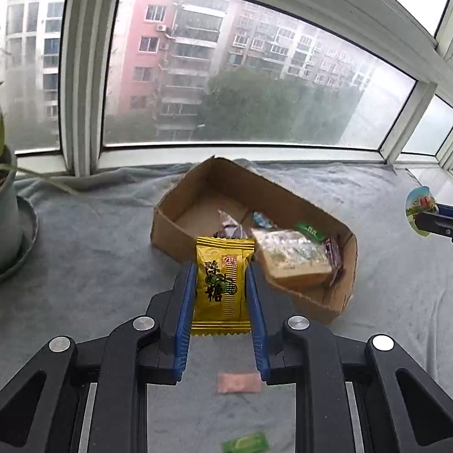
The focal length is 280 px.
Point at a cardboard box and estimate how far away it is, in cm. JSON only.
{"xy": [217, 184], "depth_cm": 45.8}
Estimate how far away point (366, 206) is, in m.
0.579
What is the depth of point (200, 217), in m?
0.409
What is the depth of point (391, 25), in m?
0.392
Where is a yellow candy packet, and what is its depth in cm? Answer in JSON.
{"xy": [219, 309], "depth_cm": 11.2}
